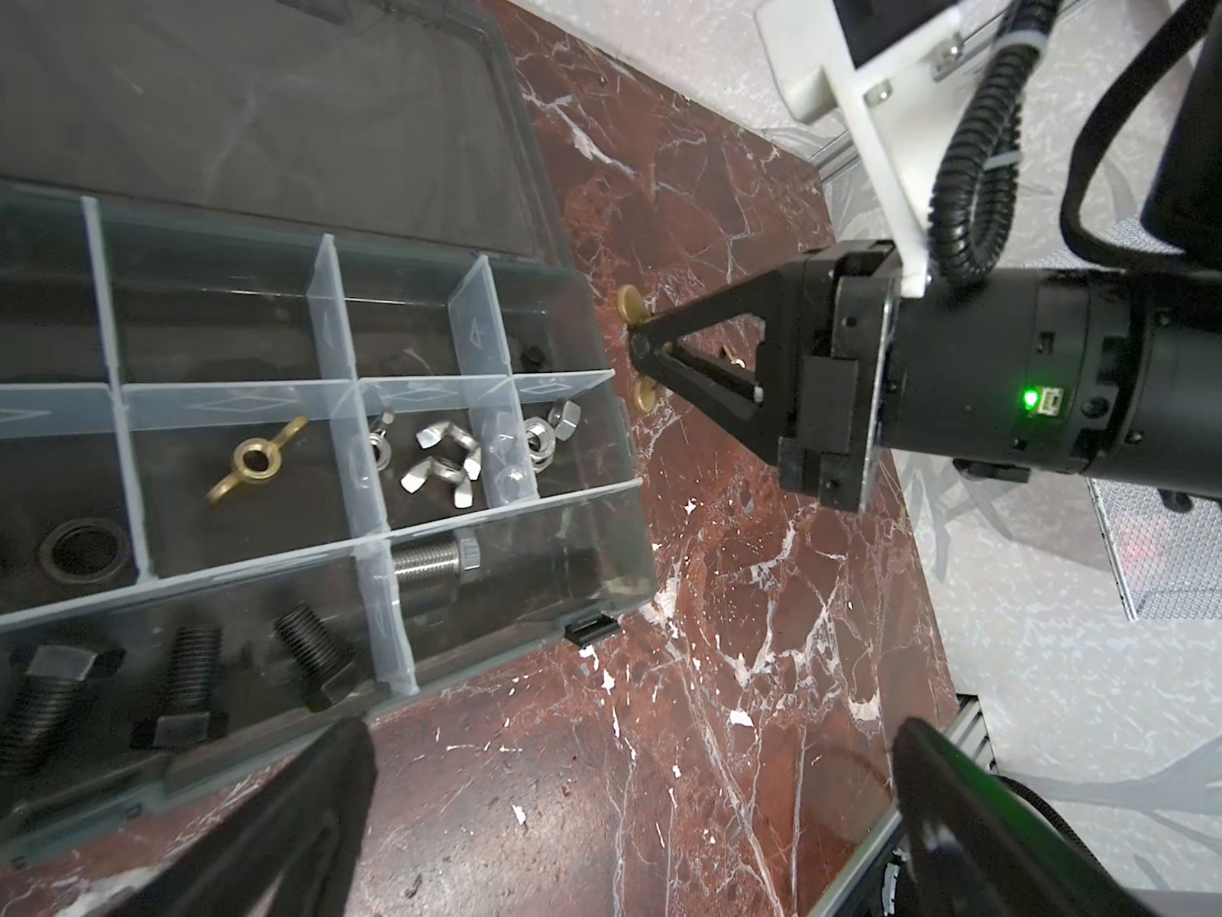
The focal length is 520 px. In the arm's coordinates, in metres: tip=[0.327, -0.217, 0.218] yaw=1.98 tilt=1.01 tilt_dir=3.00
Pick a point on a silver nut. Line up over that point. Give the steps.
Silver nut: pixel (562, 412)
Going straight down, the gripper lands at: (379, 700)
Error right in the image ≈ 0.088 m
Error up in the image ≈ 0.150 m
Image right, in the arm's axes = (cos(yaw), sin(yaw)) = (cos(1.98), sin(1.98)) = (-0.398, 0.917)
Image up, in the arm's axes = (-sin(yaw), cos(yaw)) = (-0.917, -0.398)
Move = error right * image right + error up * image up = 0.088 * (-0.398, 0.917) + 0.150 * (-0.917, -0.398) = (-0.173, 0.021) m
New position = tip + move = (0.327, -0.217) + (-0.173, 0.021) = (0.154, -0.196) m
Length of the move = sqrt((-0.173)^2 + 0.021^2) = 0.174 m
Lined up to begin with (within 0.02 m)? 0.174 >= 0.02, so no
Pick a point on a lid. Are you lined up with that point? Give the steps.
Lid: pixel (323, 112)
Going straight down, the gripper lands at: (379, 700)
Error right in the image ≈ -0.065 m
Error up in the image ≈ 0.287 m
Image right, in the arm's axes = (cos(yaw), sin(yaw)) = (cos(1.98), sin(1.98)) = (-0.398, 0.917)
Image up, in the arm's axes = (-sin(yaw), cos(yaw)) = (-0.917, -0.398)
Move = error right * image right + error up * image up = -0.065 * (-0.398, 0.917) + 0.287 * (-0.917, -0.398) = (-0.237, -0.174) m
New position = tip + move = (0.327, -0.217) + (-0.237, -0.174) = (0.090, -0.391) m
Length of the move = sqrt((-0.237)^2 + (-0.174)^2) = 0.294 m
Lined up (within 0.02 m)? 0.294 >= 0.02, so no
